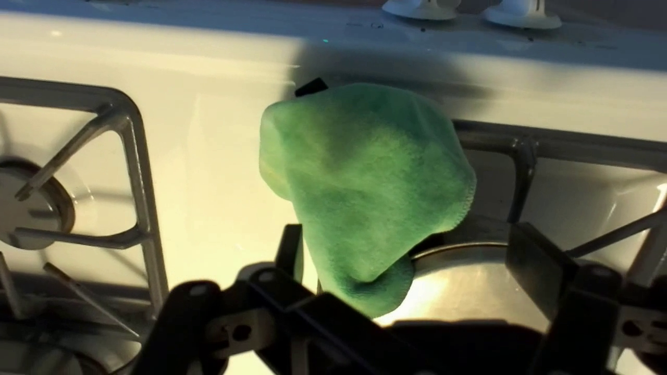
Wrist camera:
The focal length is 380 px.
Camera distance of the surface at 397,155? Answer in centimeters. Approx. 18.1 centimetres.
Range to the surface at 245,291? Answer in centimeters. Approx. 11.2 centimetres.
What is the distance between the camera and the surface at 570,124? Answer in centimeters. Approx. 25.0 centimetres.
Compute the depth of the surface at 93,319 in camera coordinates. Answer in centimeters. Approx. 37.0 centimetres.
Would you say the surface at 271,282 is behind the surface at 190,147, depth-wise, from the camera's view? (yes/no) No.
